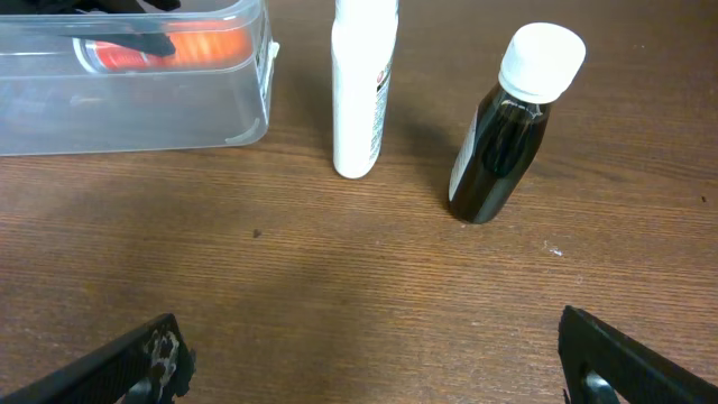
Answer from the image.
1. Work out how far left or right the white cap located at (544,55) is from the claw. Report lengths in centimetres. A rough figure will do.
Approximately 8 cm to the right.
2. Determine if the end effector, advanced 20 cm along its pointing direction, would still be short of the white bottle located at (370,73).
No.
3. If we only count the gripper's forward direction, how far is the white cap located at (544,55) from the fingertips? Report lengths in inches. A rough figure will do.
4 in.
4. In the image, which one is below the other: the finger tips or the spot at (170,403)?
In the image, the spot at (170,403) is below the finger tips.
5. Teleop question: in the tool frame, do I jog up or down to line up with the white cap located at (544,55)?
You'd move up.
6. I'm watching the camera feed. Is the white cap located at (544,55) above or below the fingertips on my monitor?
In the picture, the white cap located at (544,55) is above the fingertips.
